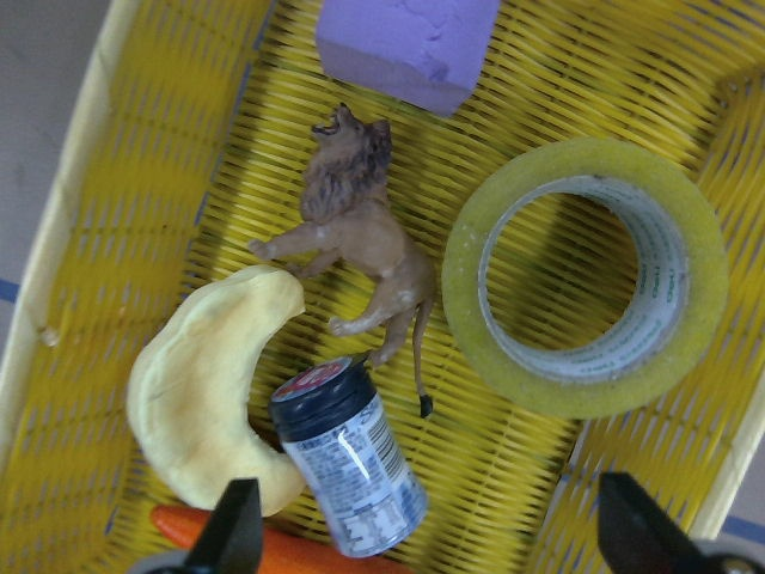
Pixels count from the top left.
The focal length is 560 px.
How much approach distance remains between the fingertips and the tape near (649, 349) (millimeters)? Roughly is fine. 69 millimetres
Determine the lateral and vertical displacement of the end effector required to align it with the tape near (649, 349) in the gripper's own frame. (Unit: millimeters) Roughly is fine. right 95 millimetres, up 26 millimetres
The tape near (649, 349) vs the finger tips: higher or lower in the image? higher
